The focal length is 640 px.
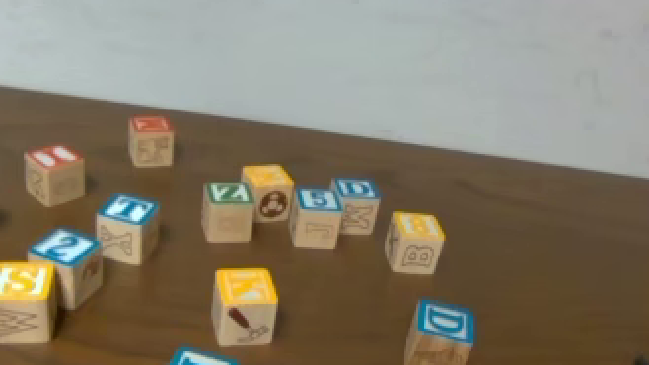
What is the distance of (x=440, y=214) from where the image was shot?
20.48 inches

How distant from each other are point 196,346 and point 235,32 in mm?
328

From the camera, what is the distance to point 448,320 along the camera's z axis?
0.346m

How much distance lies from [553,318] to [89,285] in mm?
291

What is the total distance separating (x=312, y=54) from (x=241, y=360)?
334mm

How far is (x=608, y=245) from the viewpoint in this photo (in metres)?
0.523

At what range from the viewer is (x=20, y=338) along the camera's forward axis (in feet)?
1.023

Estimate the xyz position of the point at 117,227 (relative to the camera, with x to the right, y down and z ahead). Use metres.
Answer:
(-0.124, 0.027, 0.376)

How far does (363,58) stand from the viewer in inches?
23.38

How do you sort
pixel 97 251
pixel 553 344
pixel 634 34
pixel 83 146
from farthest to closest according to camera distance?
pixel 634 34, pixel 83 146, pixel 553 344, pixel 97 251

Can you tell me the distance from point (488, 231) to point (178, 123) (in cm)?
28.7

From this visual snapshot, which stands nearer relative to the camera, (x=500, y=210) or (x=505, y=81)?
(x=500, y=210)

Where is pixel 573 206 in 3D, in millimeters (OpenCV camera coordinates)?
(218, 22, 575)

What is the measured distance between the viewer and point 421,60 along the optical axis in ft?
1.959

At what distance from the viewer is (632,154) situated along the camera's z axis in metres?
0.649

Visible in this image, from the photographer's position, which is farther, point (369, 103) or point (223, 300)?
point (369, 103)

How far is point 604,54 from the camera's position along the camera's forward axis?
0.602 meters

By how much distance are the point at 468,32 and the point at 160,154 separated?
29.2 cm

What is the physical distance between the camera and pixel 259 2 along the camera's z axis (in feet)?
1.862

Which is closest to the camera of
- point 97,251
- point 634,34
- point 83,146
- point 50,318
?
point 50,318

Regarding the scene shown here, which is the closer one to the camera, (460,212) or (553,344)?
(553,344)

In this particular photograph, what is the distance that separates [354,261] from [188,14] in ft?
0.915

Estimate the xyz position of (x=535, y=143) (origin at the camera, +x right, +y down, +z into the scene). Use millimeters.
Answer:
(205, -37, 639)
